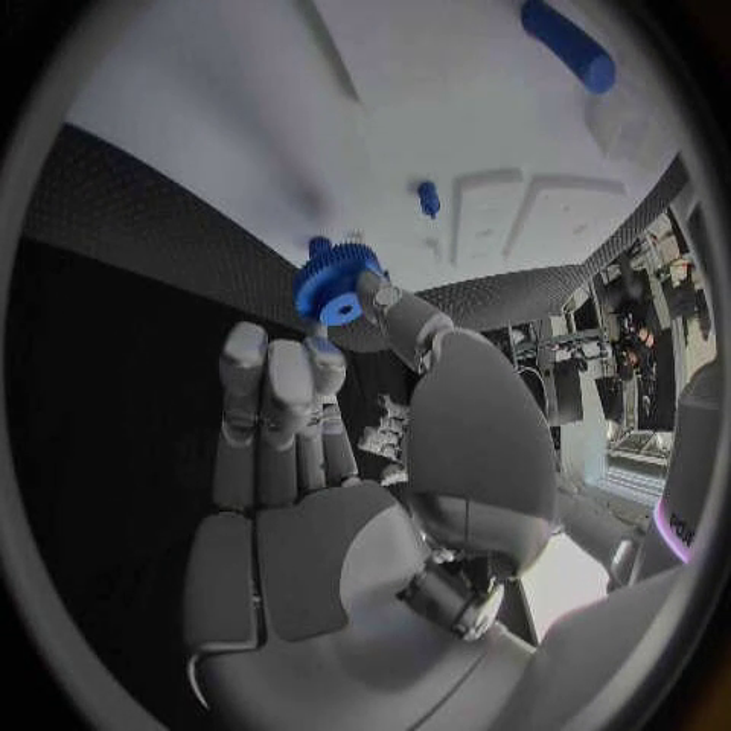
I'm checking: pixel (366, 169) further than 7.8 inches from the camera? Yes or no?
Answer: no
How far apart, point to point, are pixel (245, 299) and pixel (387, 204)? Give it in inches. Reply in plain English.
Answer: Measured in 3D, the distance from pixel (245, 299) to pixel (387, 204) is 8.3 inches.
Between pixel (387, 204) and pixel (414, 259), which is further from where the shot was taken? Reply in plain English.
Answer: Looking at pixel (414, 259) and pixel (387, 204), the one further back is pixel (414, 259).
